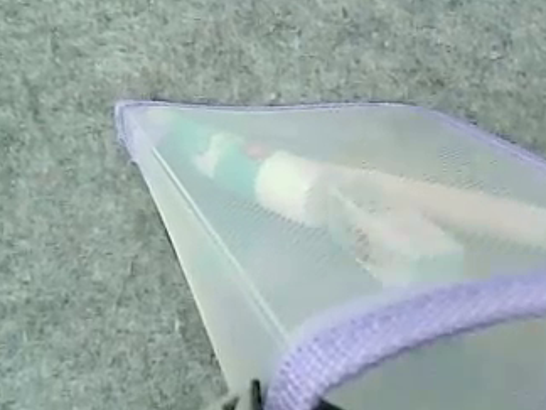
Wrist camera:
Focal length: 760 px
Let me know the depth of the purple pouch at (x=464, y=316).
Roughly 126 millimeters from the viewpoint.
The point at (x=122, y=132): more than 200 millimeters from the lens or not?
Yes
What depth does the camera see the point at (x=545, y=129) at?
About 331 millimeters.
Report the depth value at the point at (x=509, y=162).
308 millimeters, roughly.
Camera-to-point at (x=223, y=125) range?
I'd say 302 millimeters.
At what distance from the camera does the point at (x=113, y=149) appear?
Looks like 303 millimeters.
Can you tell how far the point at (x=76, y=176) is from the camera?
It's roughly 298 millimeters from the lens.
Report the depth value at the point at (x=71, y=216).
The camera is 293 millimeters from the point at (x=71, y=216).
